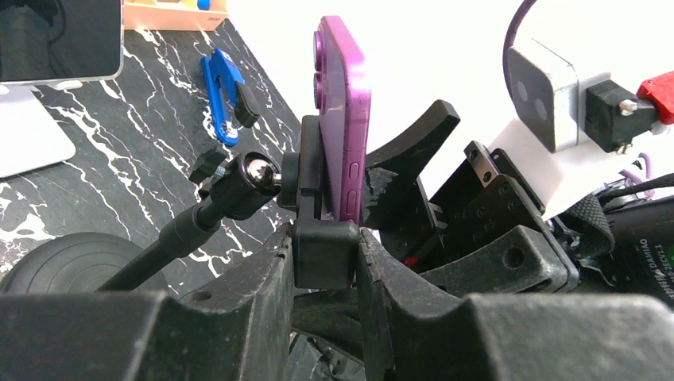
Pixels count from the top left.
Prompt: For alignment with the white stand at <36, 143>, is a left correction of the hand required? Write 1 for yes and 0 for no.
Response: 1

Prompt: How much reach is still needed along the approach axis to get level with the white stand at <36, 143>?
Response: about 122 millimetres

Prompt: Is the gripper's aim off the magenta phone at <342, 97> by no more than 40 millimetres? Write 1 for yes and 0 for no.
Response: 0

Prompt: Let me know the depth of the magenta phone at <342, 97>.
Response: about 110 millimetres

